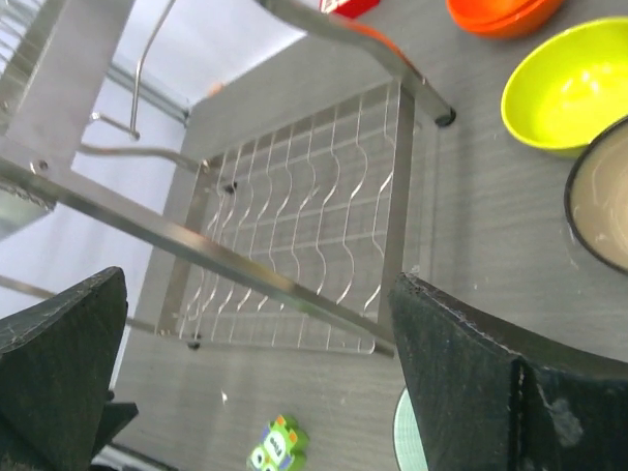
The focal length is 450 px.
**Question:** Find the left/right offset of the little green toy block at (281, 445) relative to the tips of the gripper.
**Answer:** right: 1.9 cm

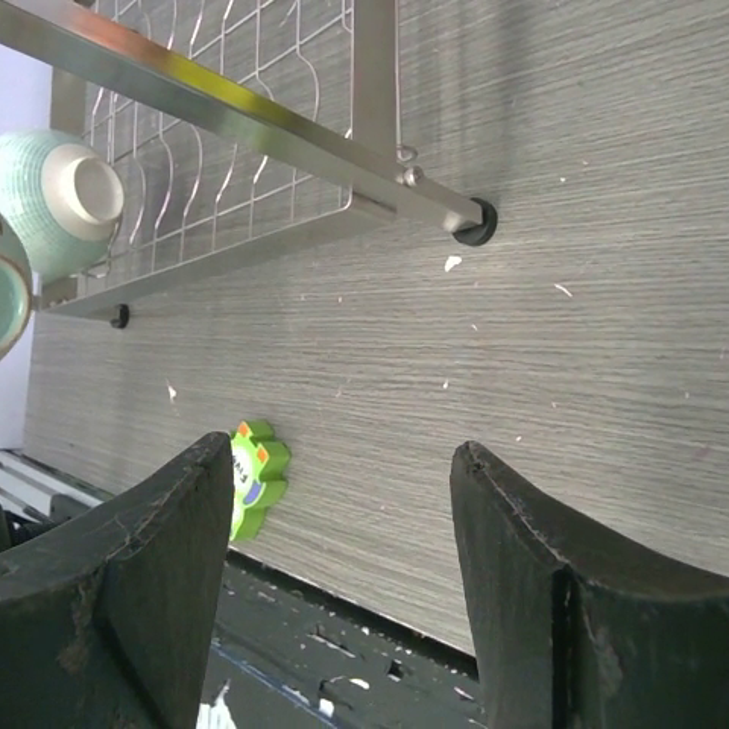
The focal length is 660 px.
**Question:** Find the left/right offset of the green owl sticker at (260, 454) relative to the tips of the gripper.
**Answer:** left: 5.5 cm

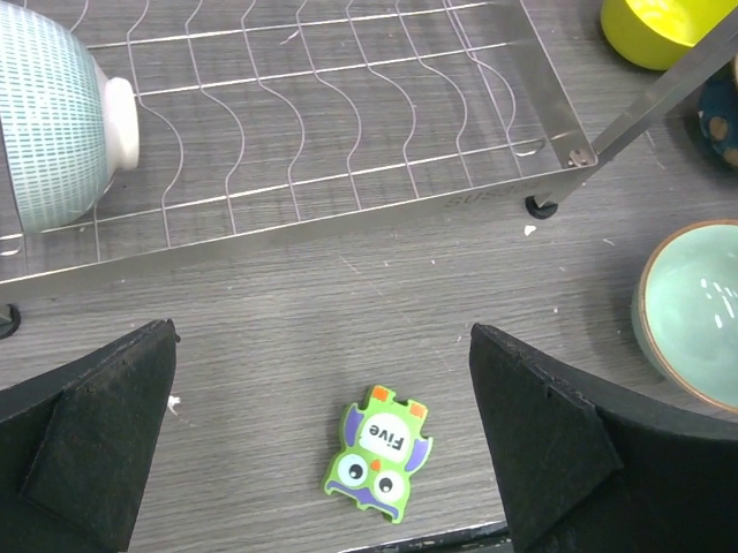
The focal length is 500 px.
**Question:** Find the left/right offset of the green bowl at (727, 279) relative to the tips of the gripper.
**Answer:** right: 28.1 cm

